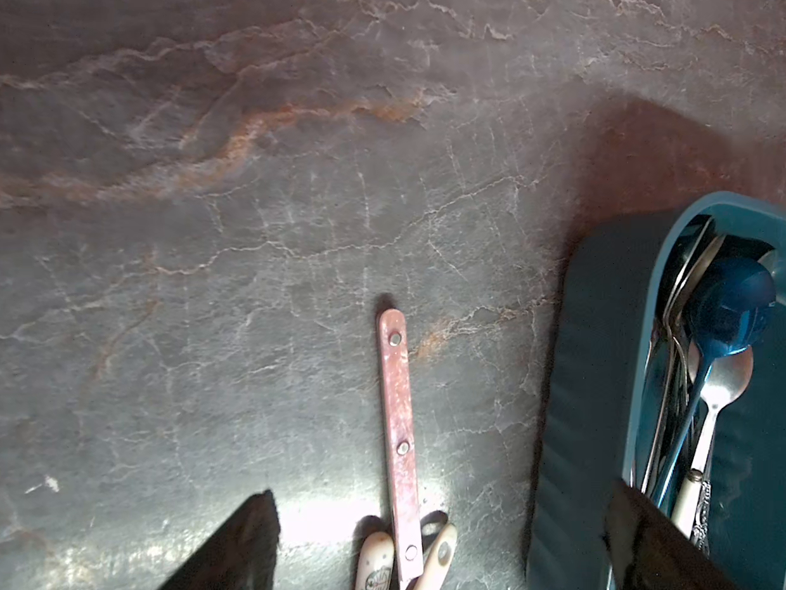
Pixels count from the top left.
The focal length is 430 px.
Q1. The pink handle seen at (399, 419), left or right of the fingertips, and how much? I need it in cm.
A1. About 1.9 cm to the left, I think.

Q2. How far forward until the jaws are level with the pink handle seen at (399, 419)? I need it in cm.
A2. Roughly 7.8 cm.

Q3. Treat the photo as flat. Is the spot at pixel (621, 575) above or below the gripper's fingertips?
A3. The spot at pixel (621, 575) appears below the gripper's fingertips in the photo.

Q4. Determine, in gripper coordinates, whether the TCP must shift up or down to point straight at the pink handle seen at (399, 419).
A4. You'd move down.

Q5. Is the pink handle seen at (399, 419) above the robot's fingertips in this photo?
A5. Yes.

